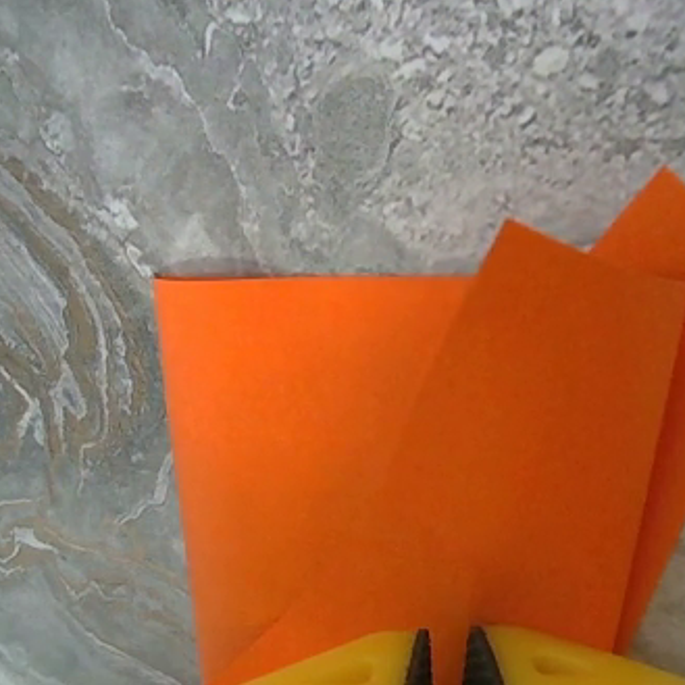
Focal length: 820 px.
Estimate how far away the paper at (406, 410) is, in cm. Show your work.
Physical size ≈ 6.0 cm
Opposite edges: (223, 281), (652, 584)
Size in the image = sqrt((652 - 223)^2 + (584 - 281)^2) = 525 px
Depth = focal length * physical size / size in the image = 820 * 6.0 / 525 = 9.4 cm
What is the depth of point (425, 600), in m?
0.093
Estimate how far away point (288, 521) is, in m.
0.103
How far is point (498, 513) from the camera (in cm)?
8.5
